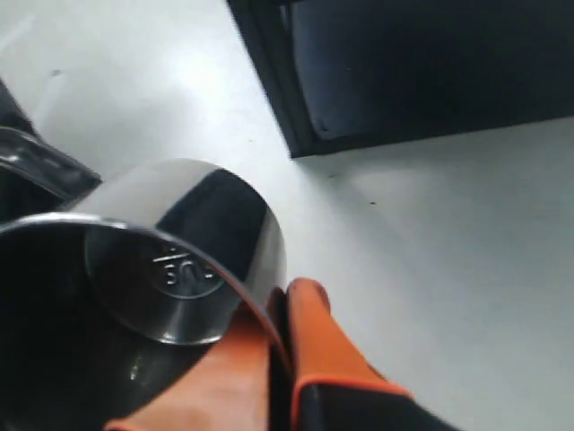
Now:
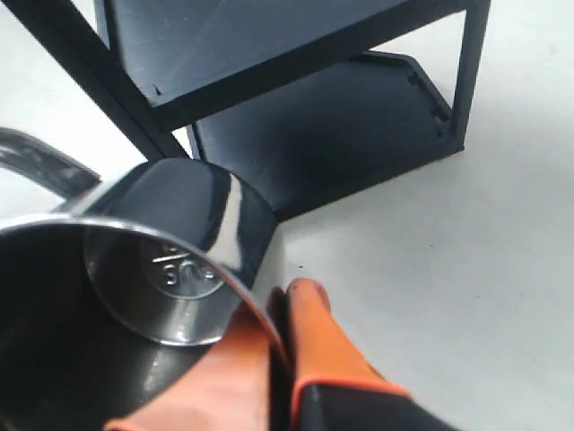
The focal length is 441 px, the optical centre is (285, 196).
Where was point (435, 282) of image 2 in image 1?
[537, 261]
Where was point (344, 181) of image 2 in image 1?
[453, 117]
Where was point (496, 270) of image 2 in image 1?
out of view
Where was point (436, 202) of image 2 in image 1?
[562, 166]
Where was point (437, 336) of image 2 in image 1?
[523, 321]
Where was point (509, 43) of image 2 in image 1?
out of view
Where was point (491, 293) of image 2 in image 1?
out of view
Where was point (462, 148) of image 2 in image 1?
out of view
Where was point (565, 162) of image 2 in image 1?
out of view
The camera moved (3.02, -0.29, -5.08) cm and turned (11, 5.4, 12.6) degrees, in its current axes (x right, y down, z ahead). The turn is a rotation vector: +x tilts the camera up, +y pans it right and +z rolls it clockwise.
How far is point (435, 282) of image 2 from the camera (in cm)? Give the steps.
In image 1: (537, 261)
Lens distortion: small
Corrected for the turn = (537, 261) rotated by (-11, -5.4, -12.6) degrees = (509, 292)
Shift in x = 509 − 435 = 74 px
Pixels from centre = 509 − 285 = 224 px
Depth = (focal length × move right − pixels from centre × move ahead) ÷ shift = (441 × 3.02 − 224 × (-5.08)) ÷ 74 = (1331.82 − (-1137.92)) ÷ 74 = 2469.74 ÷ 74 = 33.4 cm
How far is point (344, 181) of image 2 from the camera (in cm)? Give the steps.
In image 1: (453, 117)
Lens distortion: small
Corrected for the turn = (453, 117) rotated by (-11, -5.4, -12.6) degrees = (393, 174)
Shift in x = 393 − 344 = 49 px
Pixels from centre = 393 − 285 = 108 px
Depth = (focal length × move right − pixels from centre × move ahead) ÷ shift = (441 × 3.02 − 108 × (-5.08)) ÷ 49 = (1331.82 − (-548.64)) ÷ 49 = 1880.46 ÷ 49 = 38.4 cm
